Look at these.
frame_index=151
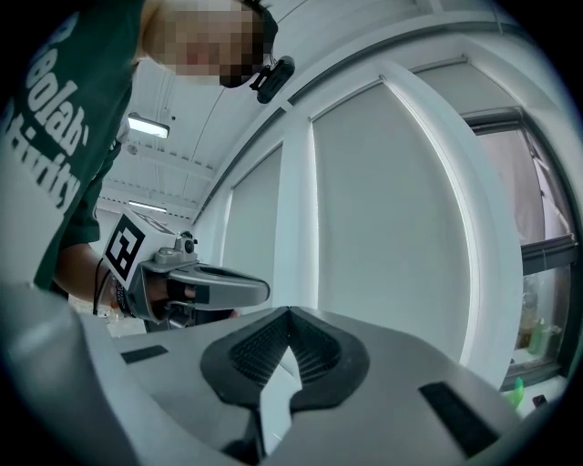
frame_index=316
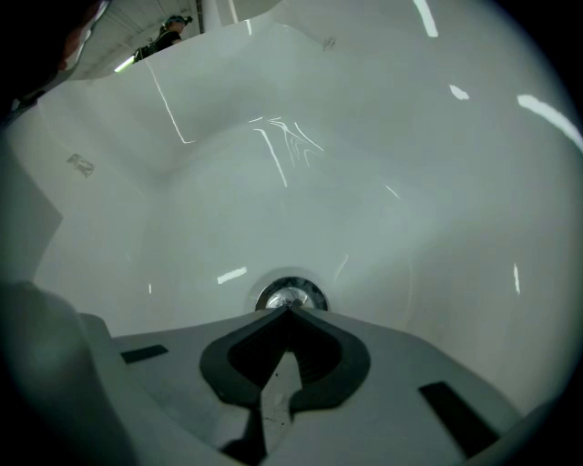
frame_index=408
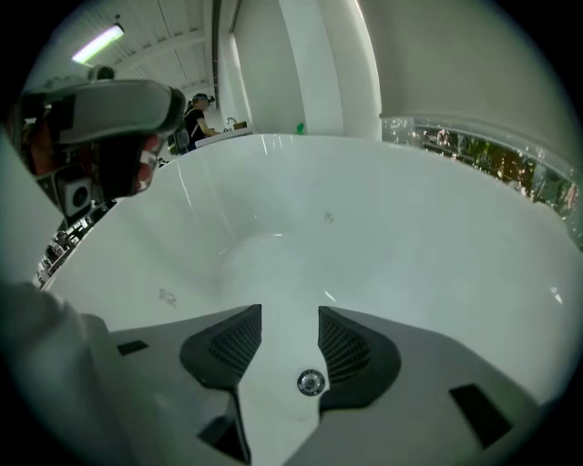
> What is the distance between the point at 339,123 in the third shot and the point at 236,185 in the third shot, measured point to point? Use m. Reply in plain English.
The estimated distance from the point at 236,185 in the third shot to the point at 339,123 in the third shot is 0.5 meters.
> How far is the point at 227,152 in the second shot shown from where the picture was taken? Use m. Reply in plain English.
From where the picture was taken, the point at 227,152 in the second shot shown is about 0.3 meters away.
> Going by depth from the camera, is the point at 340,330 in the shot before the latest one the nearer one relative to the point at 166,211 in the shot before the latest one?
Yes
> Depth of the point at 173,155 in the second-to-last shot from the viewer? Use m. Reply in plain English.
The depth of the point at 173,155 in the second-to-last shot is 0.3 meters.
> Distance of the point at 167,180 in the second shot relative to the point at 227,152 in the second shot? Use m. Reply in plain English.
In the real scene, the point at 227,152 in the second shot and the point at 167,180 in the second shot are separated by 0.2 meters, point to point.
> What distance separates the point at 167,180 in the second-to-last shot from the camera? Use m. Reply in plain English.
The point at 167,180 in the second-to-last shot has a depth from the camera of 0.3 meters.
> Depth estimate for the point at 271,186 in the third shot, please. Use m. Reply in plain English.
The distance between the lens and the point at 271,186 in the third shot is 0.6 meters.
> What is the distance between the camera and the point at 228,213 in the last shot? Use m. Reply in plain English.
The point at 228,213 in the last shot is at a depth of 0.7 meters.
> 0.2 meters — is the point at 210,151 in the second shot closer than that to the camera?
No
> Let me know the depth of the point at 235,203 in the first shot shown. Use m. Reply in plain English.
The photo places the point at 235,203 in the first shot shown at a depth of 2.0 meters.
